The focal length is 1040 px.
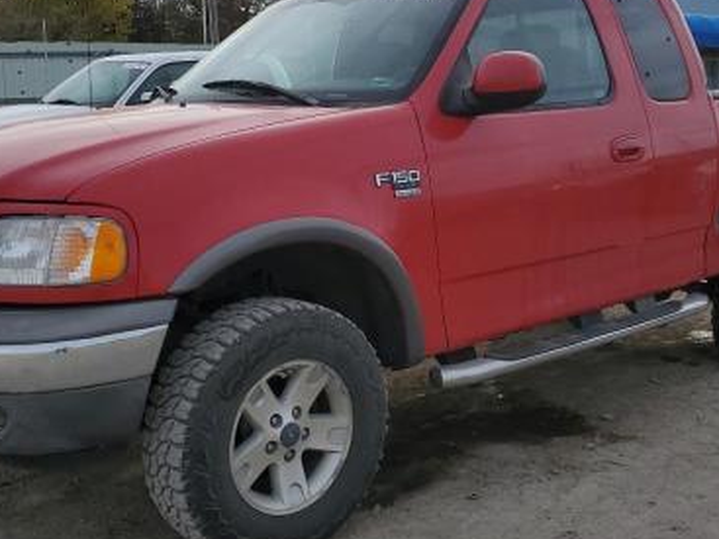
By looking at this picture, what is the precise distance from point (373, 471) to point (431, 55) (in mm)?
1547

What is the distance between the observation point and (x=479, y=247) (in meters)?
3.86

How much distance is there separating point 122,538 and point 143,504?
30 centimetres

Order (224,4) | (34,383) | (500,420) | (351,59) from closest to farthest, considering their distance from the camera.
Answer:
1. (34,383)
2. (351,59)
3. (500,420)
4. (224,4)

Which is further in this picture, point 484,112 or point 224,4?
point 224,4

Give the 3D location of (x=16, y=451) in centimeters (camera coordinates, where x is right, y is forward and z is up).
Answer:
(-98, 297, -52)

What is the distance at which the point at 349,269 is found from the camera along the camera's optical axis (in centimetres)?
372

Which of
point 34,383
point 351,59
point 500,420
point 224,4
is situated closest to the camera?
point 34,383

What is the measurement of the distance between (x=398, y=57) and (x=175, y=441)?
1718 mm

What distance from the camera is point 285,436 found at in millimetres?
3396

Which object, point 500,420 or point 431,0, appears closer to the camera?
point 431,0

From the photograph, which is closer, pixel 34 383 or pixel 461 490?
pixel 34 383

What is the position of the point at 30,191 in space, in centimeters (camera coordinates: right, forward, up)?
(-96, 304, 23)

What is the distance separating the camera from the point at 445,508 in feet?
12.8

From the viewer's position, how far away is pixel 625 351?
20.5ft

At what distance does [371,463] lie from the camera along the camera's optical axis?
361 centimetres

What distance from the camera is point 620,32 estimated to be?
465 centimetres

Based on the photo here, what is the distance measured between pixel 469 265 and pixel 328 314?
0.67 meters

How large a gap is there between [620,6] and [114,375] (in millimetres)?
3012

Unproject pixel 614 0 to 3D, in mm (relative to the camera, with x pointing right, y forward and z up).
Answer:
(1162, 4741, 1224)

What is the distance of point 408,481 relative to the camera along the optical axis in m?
4.18

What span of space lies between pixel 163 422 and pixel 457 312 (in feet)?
4.01

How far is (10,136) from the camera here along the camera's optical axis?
3614mm
